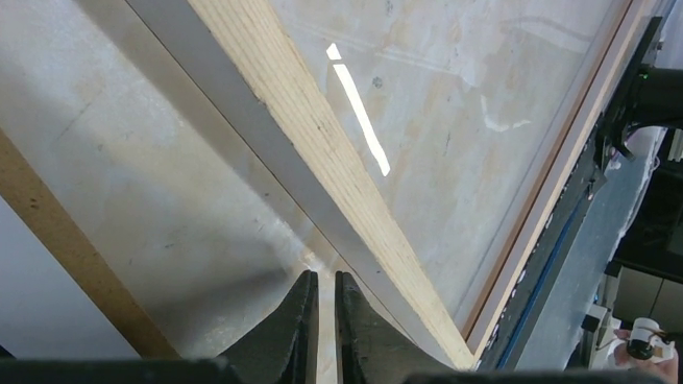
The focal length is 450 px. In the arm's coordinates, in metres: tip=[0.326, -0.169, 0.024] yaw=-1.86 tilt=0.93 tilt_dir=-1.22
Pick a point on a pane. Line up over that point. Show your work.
Pane: at (461, 48)
Going straight down, the gripper lands at: (326, 283)
Offset right in the image: about 0.101 m
Offset up in the image: about 0.073 m
Image right, in the arm's axes = (cos(yaw), sin(yaw)) = (cos(-1.86), sin(-1.86)) = (-0.285, -0.958)
Image up, in the arm's axes = (-sin(yaw), cos(yaw)) = (0.958, -0.285)
Move = offset right * image right + offset up * image up = 0.101 * (-0.285, -0.958) + 0.073 * (0.958, -0.285) = (0.041, -0.118) m
New position = tip + move = (0.326, -0.169) + (0.041, -0.118) = (0.367, -0.287) m
Distance to move = sqrt(0.041^2 + (-0.118)^2) = 0.125 m
Already lined up (within 0.02 m)? 0.125 >= 0.02, so no
